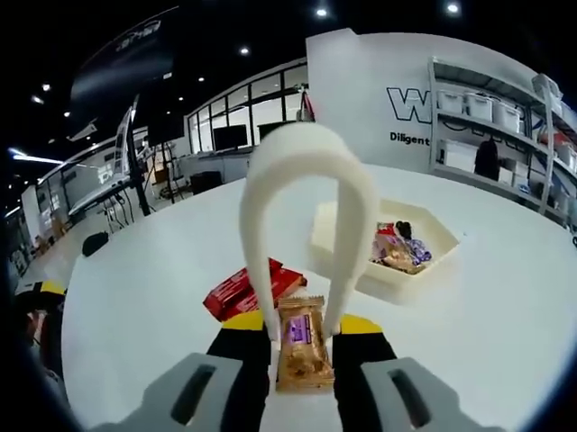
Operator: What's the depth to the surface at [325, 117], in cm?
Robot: 229.4 cm
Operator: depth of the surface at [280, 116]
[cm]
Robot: 326.4 cm
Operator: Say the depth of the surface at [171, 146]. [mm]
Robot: 3618 mm
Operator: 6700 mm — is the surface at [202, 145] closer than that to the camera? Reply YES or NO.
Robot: YES
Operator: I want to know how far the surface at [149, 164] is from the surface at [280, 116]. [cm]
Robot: 350.4 cm
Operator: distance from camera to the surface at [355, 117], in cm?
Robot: 207.4 cm
